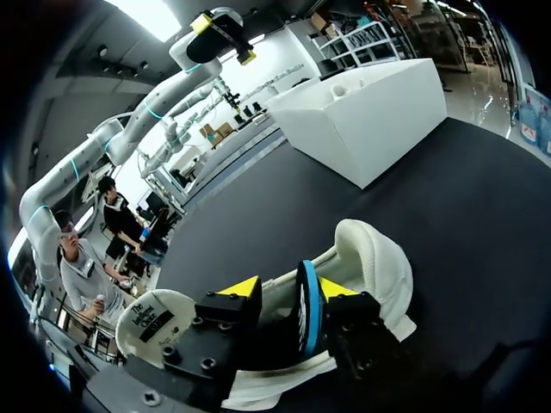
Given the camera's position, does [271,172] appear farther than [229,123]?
No

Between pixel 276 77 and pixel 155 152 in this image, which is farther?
pixel 276 77

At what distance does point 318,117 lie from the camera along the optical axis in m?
0.22

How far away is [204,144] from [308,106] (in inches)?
156.54

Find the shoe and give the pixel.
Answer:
(379, 266)

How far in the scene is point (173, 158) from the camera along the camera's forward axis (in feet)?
11.92

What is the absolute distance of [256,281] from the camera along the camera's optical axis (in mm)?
111

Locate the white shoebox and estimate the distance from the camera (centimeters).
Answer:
[369,112], 20.1 centimeters

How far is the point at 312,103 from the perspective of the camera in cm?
51.7

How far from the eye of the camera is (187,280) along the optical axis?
38.3 cm

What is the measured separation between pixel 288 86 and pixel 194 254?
4.10 meters

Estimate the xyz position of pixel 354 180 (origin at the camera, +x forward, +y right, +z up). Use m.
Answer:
(0.276, 0.106, 0.051)

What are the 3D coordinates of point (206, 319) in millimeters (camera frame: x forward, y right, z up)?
(71, -41, -53)

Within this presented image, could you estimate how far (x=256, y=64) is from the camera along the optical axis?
304.6 cm

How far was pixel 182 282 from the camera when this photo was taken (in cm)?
38.8

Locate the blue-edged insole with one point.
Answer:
(308,310)

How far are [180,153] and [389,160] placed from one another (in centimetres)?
454.8

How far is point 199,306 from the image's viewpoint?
0.07 m

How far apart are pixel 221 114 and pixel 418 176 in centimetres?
421.3

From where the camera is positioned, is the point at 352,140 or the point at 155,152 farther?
the point at 155,152
